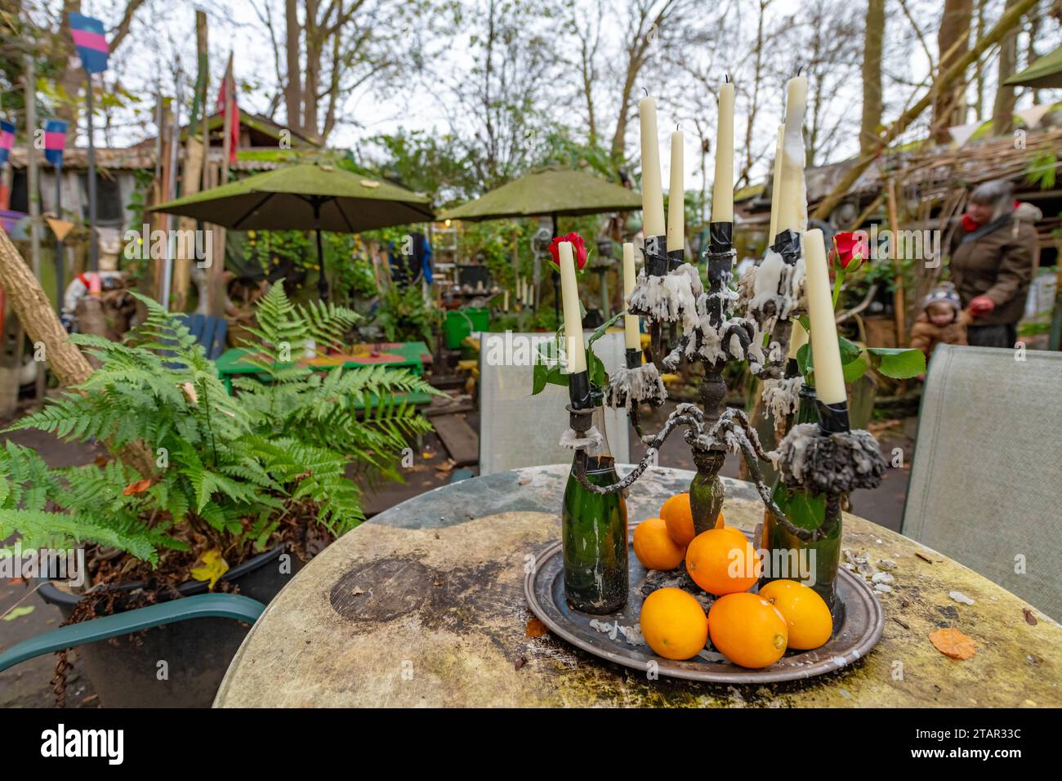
| z offset the black plant pot @ (176, 645) from the ornate metal candelabra @ (715, 347) | 0.48 metres. |
| z offset the surface at (981, 536) from the white taper candle @ (822, 322) | 0.59 metres. |
| closer: the surface at (611, 562) or the surface at (751, 613) | The surface at (751, 613). |
| the green glass bottle @ (800, 516) distance from viewpoint | 0.82 metres. |
